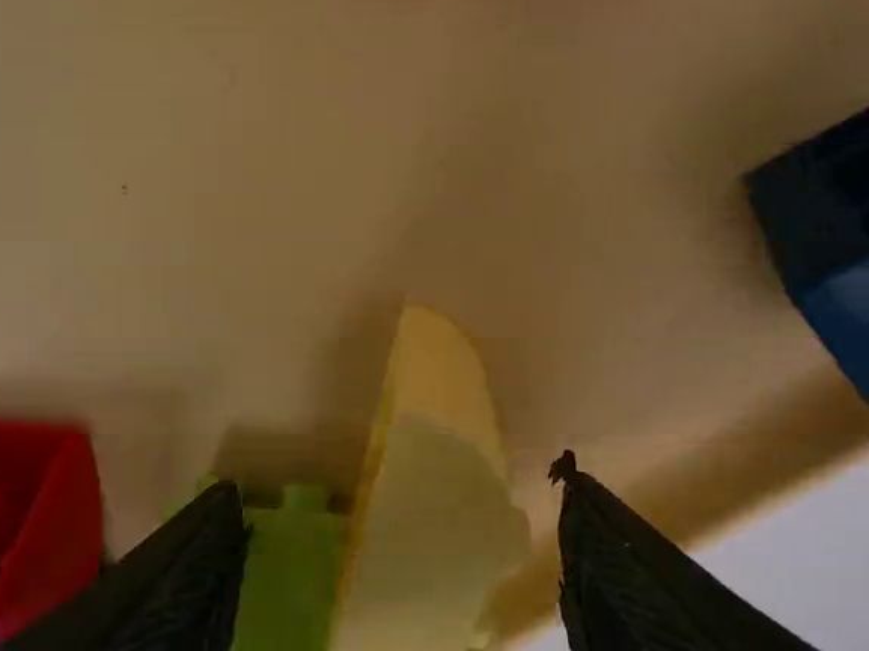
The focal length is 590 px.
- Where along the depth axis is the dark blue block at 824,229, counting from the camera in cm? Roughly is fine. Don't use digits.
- seven centimetres
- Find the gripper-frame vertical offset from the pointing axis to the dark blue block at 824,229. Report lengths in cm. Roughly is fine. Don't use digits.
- five centimetres up
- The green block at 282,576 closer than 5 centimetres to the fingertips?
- yes
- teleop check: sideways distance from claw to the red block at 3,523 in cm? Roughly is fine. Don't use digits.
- seven centimetres left
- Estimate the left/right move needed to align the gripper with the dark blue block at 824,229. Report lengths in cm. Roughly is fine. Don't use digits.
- five centimetres right
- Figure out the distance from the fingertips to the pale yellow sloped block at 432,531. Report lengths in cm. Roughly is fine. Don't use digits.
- two centimetres
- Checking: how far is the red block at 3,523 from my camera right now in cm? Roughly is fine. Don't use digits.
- ten centimetres
